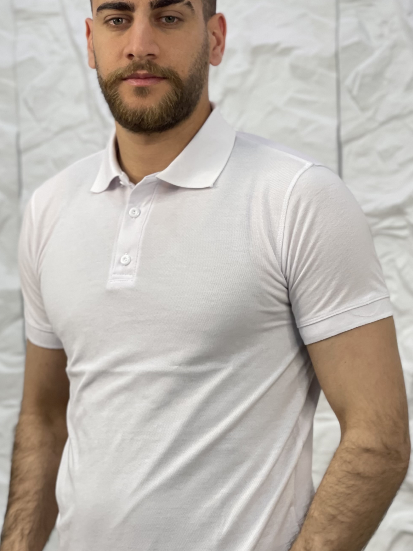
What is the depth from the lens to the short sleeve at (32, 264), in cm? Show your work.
Edges: (38, 188), (44, 348)
Real size across the view ~ 21.5 cm
Size in the image = sqrt((44 - 38)**2 + (348 - 188)**2) = 160 px
Focal length ~ 1580 px
Depth = focal length * real size / size in the image = 1580 * 21.5 / 160 = 212.3 cm
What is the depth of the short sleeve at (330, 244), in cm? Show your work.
Edges: (302, 173), (349, 330)
Real size across the view ~ 20.2 cm
Size in the image = sqrt((349 - 302)**2 + (330 - 173)**2) = 164 px
Depth = focal length * real size / size in the image = 1580 * 20.2 / 164 = 194.6 cm
